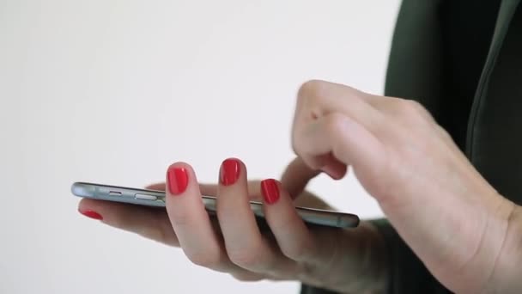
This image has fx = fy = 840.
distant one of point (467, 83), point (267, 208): point (467, 83)
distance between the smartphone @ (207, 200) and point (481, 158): 5.2 in
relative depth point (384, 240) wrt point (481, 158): 2.5 in
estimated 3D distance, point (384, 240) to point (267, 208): 3.7 in
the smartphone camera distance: 15.9 in
